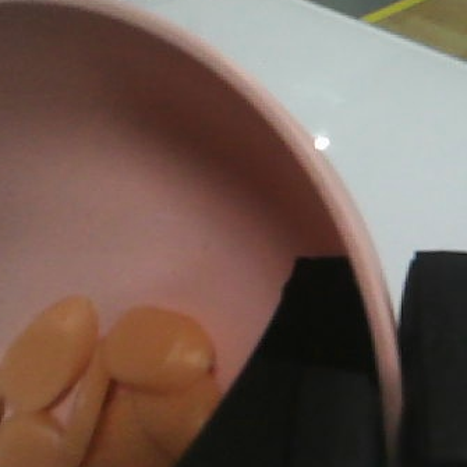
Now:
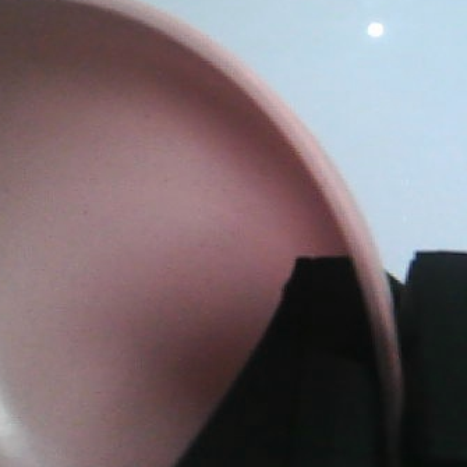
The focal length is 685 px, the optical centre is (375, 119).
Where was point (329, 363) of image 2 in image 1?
on the gripper
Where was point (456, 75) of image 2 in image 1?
[387, 180]
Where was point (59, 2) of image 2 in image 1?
moved
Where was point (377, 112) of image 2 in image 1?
hidden
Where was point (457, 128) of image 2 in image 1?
[389, 236]
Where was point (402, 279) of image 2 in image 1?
hidden
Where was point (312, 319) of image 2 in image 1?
on the gripper
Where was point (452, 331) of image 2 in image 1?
on the gripper
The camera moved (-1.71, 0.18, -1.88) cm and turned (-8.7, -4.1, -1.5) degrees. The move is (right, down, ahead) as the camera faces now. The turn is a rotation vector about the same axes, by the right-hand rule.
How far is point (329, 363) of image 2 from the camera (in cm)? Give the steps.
Same point in image 1: it moves with the camera, so can't triangulate
Depth ~ 9.2 cm
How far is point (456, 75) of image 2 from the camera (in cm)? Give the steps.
Same point in image 1: (387, 180)
Lens distortion: small
With the camera's turn undone = (387, 180) rotated by (8.7, 4.1, 1.5) degrees = (436, 77)
Parallax in x = 436 - 456 = -20 px
Pixels from centre = 436 - 375 = 61 px
Depth = (focal length * move right - pixels from centre * move ahead) / parallax = (685 * (-1.71) - 61 * (-1.88)) / (-20) = (-1171.35 - (-114.68)) / (-20) = -1056.67 / (-20) = 52.8 cm
